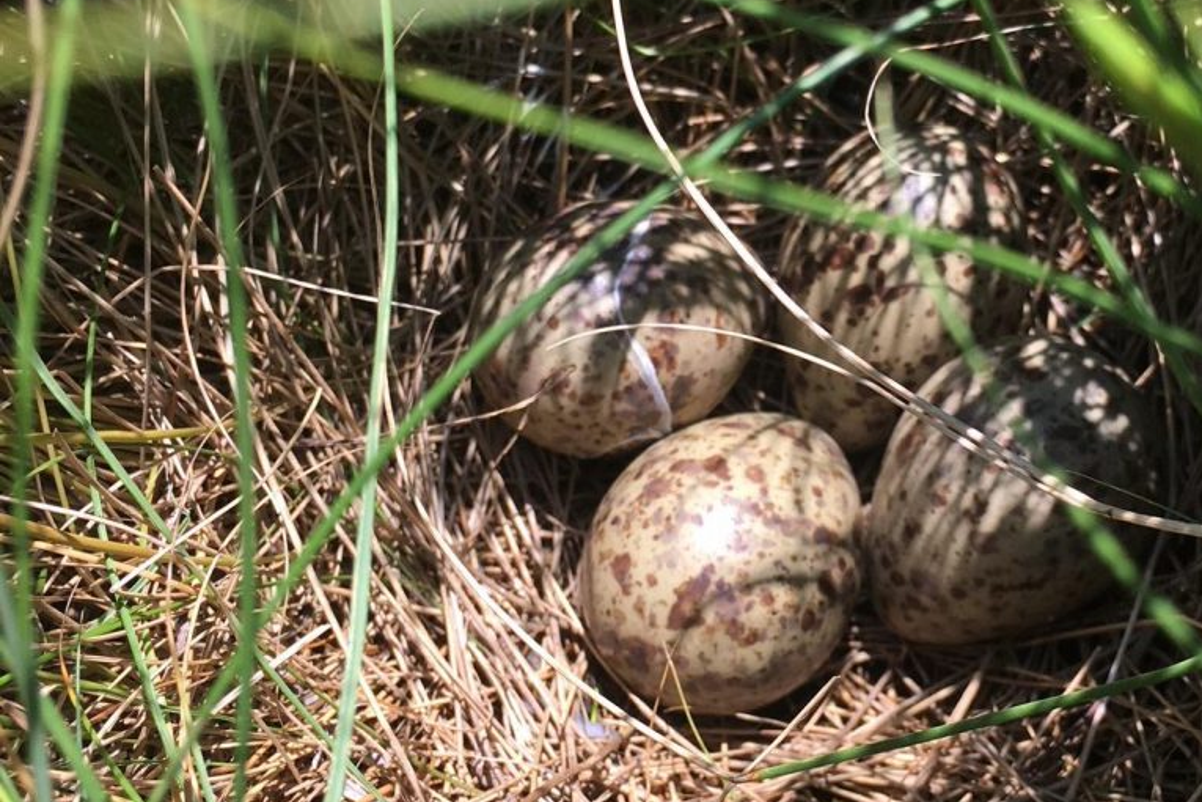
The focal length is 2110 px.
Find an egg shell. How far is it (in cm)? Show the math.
Location: (894, 274)
Edges: (824, 425), (962, 136)
Size in the image = sqrt((962 - 824)^2 + (425 - 136)^2) = 320 px
True size: about 4.6 cm
Distance = focal length * true size / size in the image = 2110 * 4.6 / 320 = 30.3 cm
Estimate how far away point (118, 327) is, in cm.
29.5
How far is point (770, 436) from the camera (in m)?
0.302
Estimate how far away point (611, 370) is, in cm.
30.4
